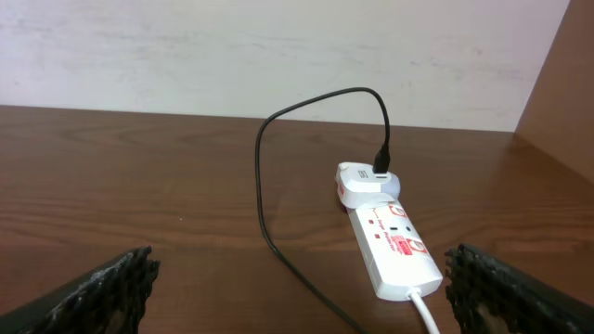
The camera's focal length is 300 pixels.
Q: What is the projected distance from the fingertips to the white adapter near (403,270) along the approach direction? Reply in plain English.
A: 13.7 cm in the pointing direction.
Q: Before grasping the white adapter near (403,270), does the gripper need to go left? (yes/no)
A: no
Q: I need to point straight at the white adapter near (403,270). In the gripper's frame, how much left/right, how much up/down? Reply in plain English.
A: It's 9.8 cm to the right and 12.8 cm down in the gripper's frame.
